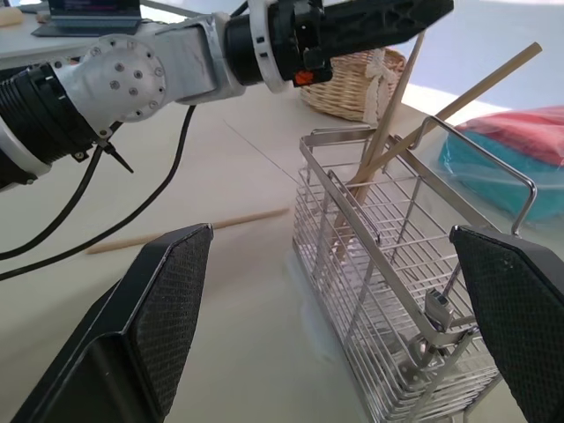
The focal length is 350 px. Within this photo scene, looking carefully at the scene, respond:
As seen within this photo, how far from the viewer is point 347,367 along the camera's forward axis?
0.898 feet

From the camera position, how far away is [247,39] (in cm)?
22.4

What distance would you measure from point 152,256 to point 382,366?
195 mm

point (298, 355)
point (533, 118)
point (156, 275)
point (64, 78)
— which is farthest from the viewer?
point (533, 118)

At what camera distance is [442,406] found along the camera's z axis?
8.49 inches

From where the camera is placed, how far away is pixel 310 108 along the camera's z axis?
2.255 ft

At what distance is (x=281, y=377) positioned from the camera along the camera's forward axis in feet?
0.870

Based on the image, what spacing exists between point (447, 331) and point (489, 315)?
0.250 feet

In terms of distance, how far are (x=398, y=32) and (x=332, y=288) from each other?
0.196 metres

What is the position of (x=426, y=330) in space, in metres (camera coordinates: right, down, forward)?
(0.065, 0.053, 0.154)

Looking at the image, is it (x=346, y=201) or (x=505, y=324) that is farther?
(x=346, y=201)

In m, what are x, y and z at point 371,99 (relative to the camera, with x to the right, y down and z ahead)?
(0.162, -0.194, 0.611)

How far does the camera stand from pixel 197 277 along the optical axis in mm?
90

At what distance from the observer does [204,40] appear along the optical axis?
227 mm

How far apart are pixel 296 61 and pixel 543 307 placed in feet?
0.660

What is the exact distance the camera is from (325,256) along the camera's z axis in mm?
297

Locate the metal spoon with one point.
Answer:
(438, 307)

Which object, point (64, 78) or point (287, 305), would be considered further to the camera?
point (287, 305)
